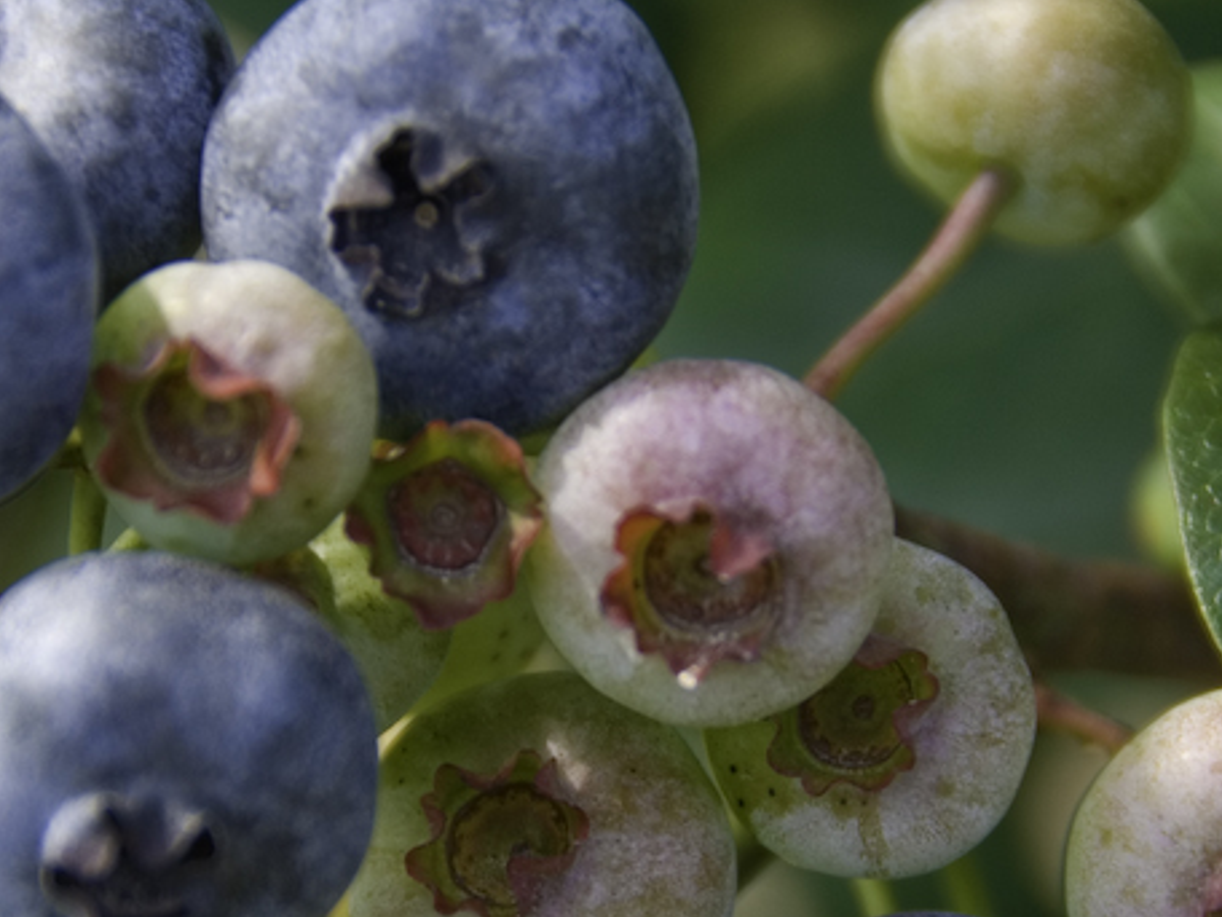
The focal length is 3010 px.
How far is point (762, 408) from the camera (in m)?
0.092
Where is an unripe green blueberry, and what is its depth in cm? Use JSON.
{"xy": [542, 872], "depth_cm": 9.7}
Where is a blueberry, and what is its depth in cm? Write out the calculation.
Position in the image: (462, 175)
Endpoints: (280, 20), (644, 341)
Span in the image = √((644 - 280)² + (341 - 20)²) = 485 px
True span ≈ 1.5 cm
Depth = focal length · true span / span in the image = 3010 · 1.5 / 485 = 9.3 cm
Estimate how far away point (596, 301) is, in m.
0.094
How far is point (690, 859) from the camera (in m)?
0.097
